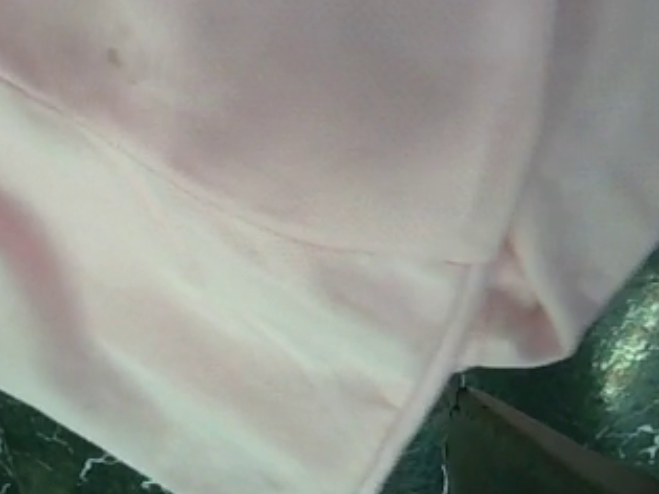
- Judging from the image, how far is the spot at (28, 199) from the spot at (63, 3)? Report lengths in inches. Answer in a sentence.
- A straight line from the spot at (28, 199) to the spot at (63, 3) would be 2.1 inches long.
- Judging from the image, how far is the spot at (655, 415) from the spot at (609, 266)? Report lengths in inches. Answer in a sentence.
- A straight line from the spot at (655, 415) to the spot at (609, 266) would be 2.6 inches long.
- Judging from the image, how far is the spot at (99, 9) from the spot at (237, 185)? Report lengths in inches. Answer in a sentence.
- A straight line from the spot at (99, 9) to the spot at (237, 185) would be 1.9 inches long.
- distance from camera to the spot at (132, 352)? Report lengths in inches. Answer in a sentence.
- The distance between the lens and the spot at (132, 352) is 9.1 inches.
- At what distance from the camera does the spot at (237, 185) appear? Report lengths in inches. Answer in a sentence.
- The image puts the spot at (237, 185) at a depth of 7.2 inches.
